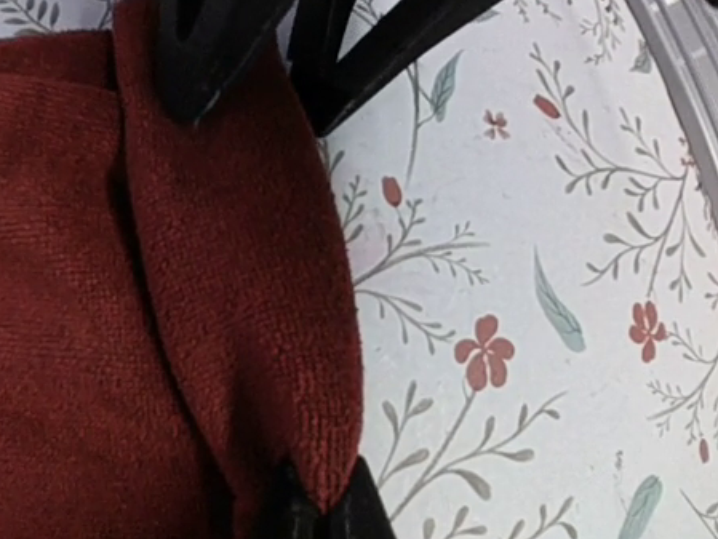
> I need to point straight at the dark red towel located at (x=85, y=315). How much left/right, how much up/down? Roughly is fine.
5 cm to the left, 2 cm up.
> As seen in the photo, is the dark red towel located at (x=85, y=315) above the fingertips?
Yes.
